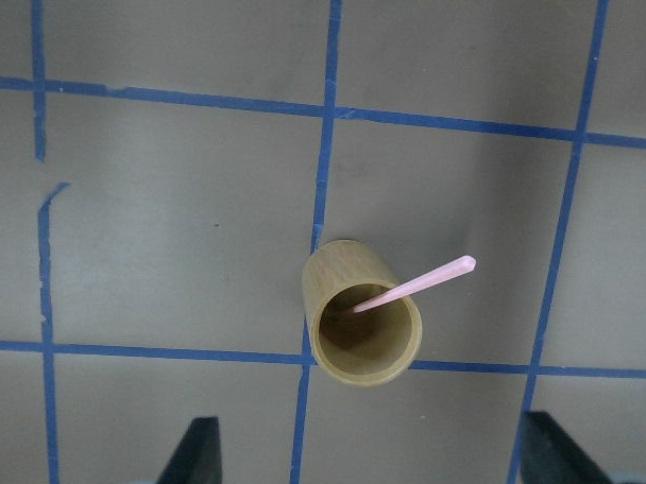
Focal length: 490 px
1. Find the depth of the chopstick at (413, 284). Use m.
0.309
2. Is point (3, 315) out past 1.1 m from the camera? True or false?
False
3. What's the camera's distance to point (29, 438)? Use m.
0.492
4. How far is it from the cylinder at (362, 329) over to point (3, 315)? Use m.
0.333
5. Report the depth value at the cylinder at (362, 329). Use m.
0.435
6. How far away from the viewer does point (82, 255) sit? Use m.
0.453
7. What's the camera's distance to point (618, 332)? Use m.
0.508
